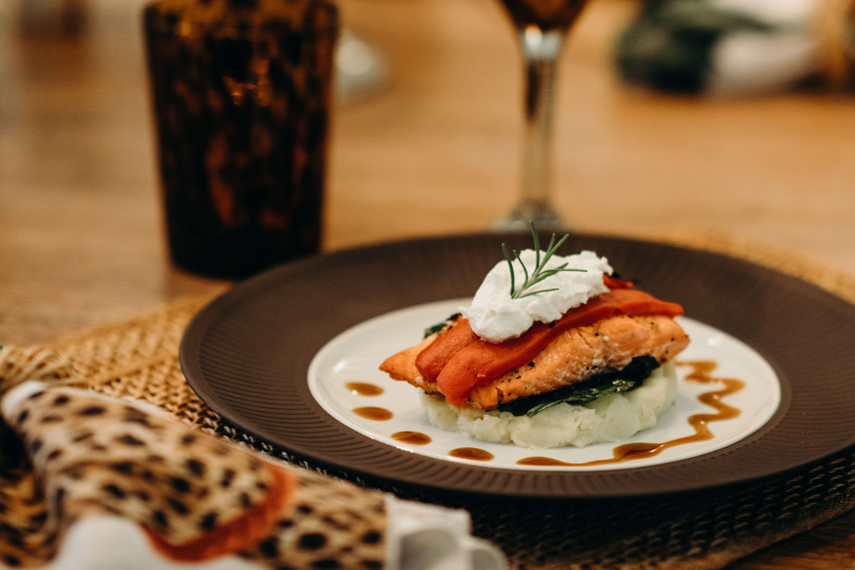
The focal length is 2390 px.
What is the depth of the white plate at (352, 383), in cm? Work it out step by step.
Edges: (309, 368), (780, 403)
True size ≈ 17.6 cm
Apparent size = √((780 - 309)² + (403 - 368)²) = 472 px
Depth = focal length × true size / apparent size = 2390 × 17.6 / 472 = 89.1 cm
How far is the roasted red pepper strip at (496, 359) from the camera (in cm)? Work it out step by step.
Edges: (422, 376), (637, 290)
True size ≈ 8.3 cm
Apparent size = √((637 - 422)² + (376 - 290)²) = 232 px
Depth = focal length × true size / apparent size = 2390 × 8.3 / 232 = 85.5 cm
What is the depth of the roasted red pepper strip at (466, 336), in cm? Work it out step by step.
Edges: (414, 365), (607, 274)
True size ≈ 7.7 cm
Apparent size = √((607 - 414)² + (365 - 274)²) = 213 px
Depth = focal length × true size / apparent size = 2390 × 7.7 / 213 = 86.4 cm
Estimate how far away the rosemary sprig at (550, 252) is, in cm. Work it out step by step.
Edges: (511, 287), (587, 271)
True size ≈ 2.8 cm
Apparent size = √((587 - 511)² + (287 - 271)²) = 78 px
Depth = focal length × true size / apparent size = 2390 × 2.8 / 78 = 85.8 cm
